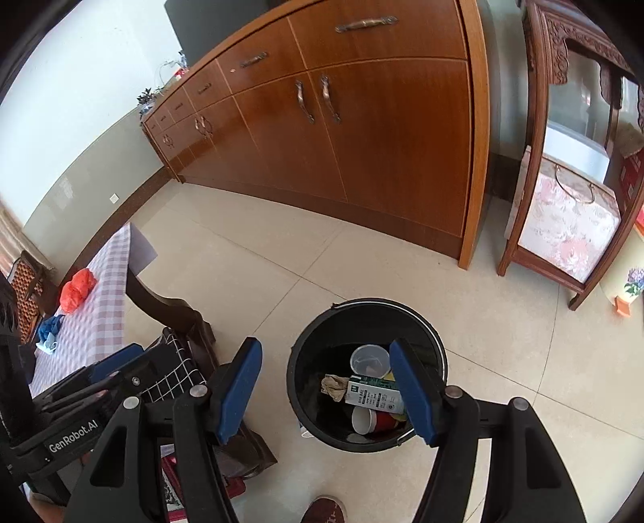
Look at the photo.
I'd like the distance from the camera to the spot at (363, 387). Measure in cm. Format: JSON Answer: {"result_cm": 42.0}
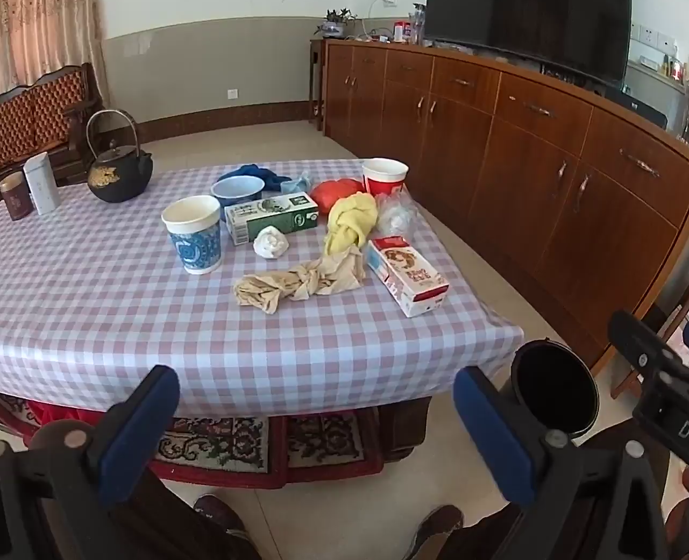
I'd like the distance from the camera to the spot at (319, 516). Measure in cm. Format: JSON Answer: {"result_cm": 54.0}
